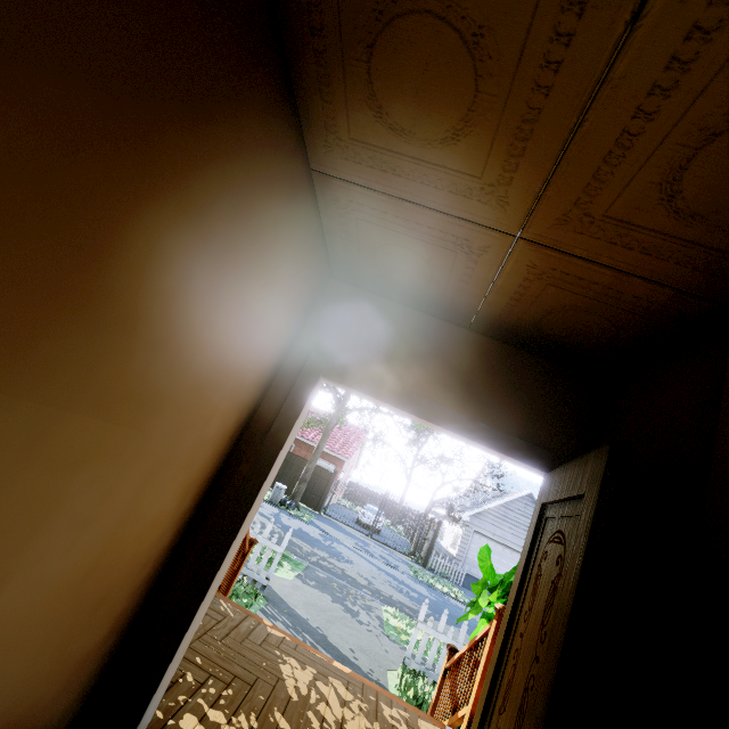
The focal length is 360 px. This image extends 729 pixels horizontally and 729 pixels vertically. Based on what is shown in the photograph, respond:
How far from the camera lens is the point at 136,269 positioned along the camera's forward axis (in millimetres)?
1051

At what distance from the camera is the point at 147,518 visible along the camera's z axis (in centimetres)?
160

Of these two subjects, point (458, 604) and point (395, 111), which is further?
point (458, 604)

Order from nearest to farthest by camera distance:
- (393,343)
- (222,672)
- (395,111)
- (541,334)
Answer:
1. (395,111)
2. (541,334)
3. (393,343)
4. (222,672)

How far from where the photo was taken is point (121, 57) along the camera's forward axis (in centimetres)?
80

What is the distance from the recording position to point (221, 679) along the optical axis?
2615 mm

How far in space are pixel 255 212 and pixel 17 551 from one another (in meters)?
1.35

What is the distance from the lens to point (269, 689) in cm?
275

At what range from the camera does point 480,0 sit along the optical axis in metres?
0.92

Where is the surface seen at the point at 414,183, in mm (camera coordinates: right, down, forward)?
(208, -759, 1533)

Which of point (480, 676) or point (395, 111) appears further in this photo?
point (480, 676)

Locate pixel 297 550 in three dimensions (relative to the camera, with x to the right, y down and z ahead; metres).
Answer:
(-2.12, 5.93, 11.60)

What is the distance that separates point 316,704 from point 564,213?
12.2ft

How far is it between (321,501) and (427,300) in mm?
21379

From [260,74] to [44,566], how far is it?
1.74m

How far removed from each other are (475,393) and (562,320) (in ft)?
2.08

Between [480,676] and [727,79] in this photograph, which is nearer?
[727,79]

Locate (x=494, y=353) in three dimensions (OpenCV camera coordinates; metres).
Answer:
(0.83, -0.07, 2.33)

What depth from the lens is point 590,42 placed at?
0.91m

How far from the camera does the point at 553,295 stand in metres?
1.78

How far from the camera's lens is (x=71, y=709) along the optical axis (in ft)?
5.34

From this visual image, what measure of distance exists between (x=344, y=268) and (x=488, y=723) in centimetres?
243

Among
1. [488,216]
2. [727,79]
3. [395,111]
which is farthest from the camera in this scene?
[488,216]
